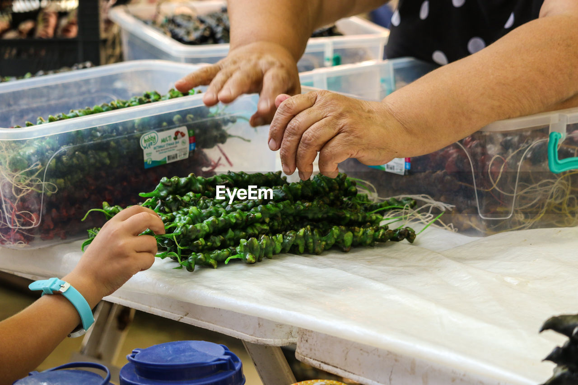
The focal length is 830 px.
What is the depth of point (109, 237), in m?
0.895
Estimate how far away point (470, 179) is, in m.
1.108
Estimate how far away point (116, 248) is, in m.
0.888
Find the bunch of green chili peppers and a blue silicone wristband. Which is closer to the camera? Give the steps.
Bunch of green chili peppers: at (263, 218), depth ≈ 101.9 cm
Blue silicone wristband: at (70, 297), depth ≈ 85.8 cm
Compare the depths: 85.8 < 101.9
Closer: blue silicone wristband
